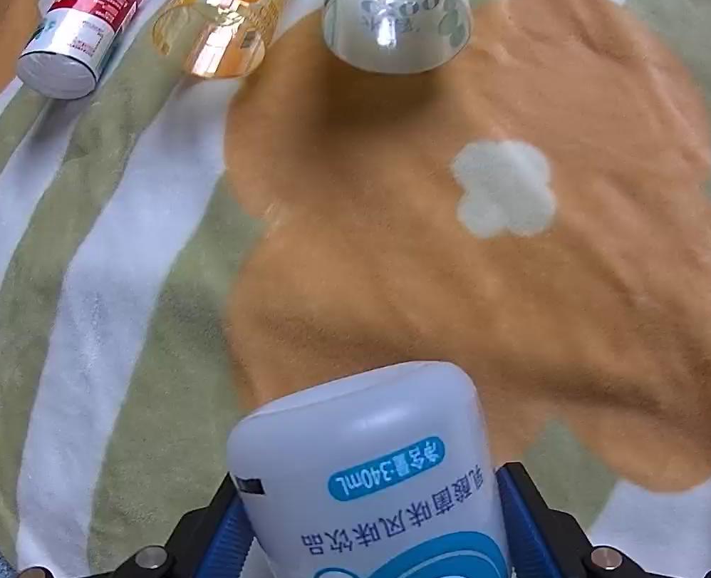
Query: I'd like the distance from the camera to point (525, 222). Report lengths in centimeters.
Result: 18.4 cm.
Query: I'd like the distance from the camera to point (466, 130). Report lengths in centimeters.
Result: 20.0 cm.
Query: I'd like the distance from the camera to point (160, 353). Report lengths in centimeters.
Result: 21.1 cm.
Query: I'd like the distance from the camera to point (397, 174). Report lengths in centimeters.
Result: 20.3 cm.
Query: I'd like the distance from the camera to point (684, 221). Report lengths in centimeters.
Result: 16.3 cm.
